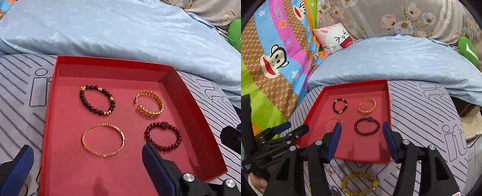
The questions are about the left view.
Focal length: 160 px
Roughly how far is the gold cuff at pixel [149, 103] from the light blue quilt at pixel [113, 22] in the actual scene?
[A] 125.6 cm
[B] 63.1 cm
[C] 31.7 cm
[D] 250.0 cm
[C] 31.7 cm
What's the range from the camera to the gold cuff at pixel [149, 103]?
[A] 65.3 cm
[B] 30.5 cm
[B] 30.5 cm
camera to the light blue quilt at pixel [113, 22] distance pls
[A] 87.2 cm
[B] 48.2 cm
[B] 48.2 cm
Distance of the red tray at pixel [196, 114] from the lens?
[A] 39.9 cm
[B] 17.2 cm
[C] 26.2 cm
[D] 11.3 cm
[C] 26.2 cm
